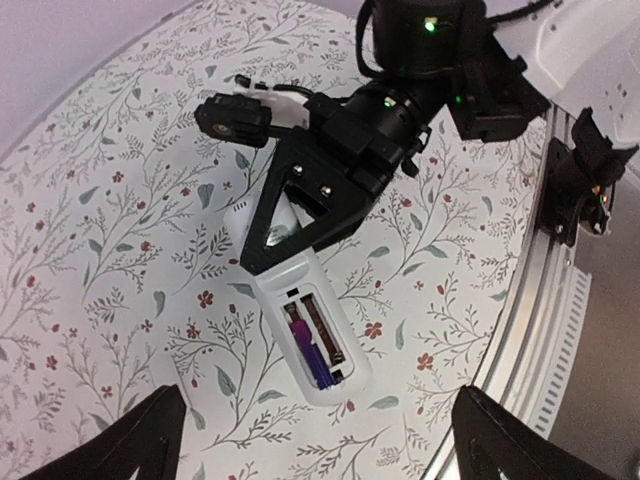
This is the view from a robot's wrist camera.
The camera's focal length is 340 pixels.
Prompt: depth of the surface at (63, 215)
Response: 0.347 metres

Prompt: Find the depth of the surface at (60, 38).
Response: 0.385 metres

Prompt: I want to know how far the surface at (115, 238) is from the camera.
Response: 0.342 metres

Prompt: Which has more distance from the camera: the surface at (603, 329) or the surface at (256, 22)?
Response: The surface at (256, 22)

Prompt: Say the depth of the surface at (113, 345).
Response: 0.293 metres

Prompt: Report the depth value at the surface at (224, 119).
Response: 0.220 metres

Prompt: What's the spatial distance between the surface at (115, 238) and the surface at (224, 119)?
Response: 0.221 metres

